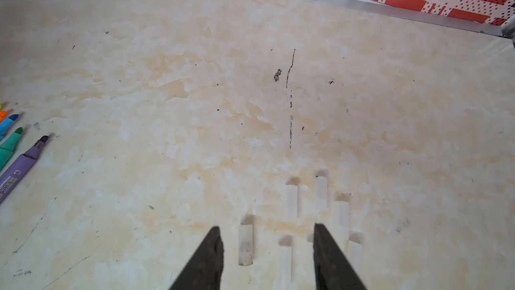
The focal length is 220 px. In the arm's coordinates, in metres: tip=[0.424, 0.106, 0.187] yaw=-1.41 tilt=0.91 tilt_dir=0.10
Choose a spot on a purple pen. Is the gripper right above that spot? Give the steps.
Purple pen: at (17, 171)
Where the gripper would land: (257, 233)
Gap right in the image: about -0.278 m
Gap up in the image: about 0.058 m
Image right, in the arm's axes = (cos(yaw), sin(yaw)) = (cos(-1.41), sin(-1.41)) = (0.160, -0.987)
Image up, in the arm's axes = (-sin(yaw), cos(yaw)) = (0.987, 0.160)
Move = gap right * image right + gap up * image up = -0.278 * (0.160, -0.987) + 0.058 * (0.987, 0.160) = (0.013, 0.284) m
New position = tip + move = (0.424, 0.106) + (0.013, 0.284) = (0.437, 0.390) m
Length of the move = sqrt(0.013^2 + 0.284^2) = 0.284 m
Lined up (within 0.02 m)? 0.284 >= 0.02, so no
